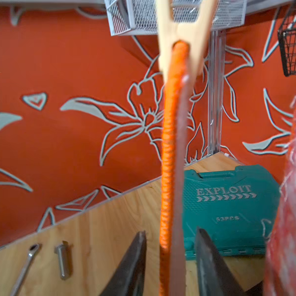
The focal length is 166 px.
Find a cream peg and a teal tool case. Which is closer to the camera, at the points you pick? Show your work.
Cream peg: at (182, 28), depth: about 6.6 cm
Teal tool case: at (228, 205), depth: about 31.8 cm
Depths: 6.6 < 31.8
Answer: cream peg
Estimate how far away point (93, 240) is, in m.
0.343
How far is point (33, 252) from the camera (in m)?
0.328
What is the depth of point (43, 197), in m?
0.416
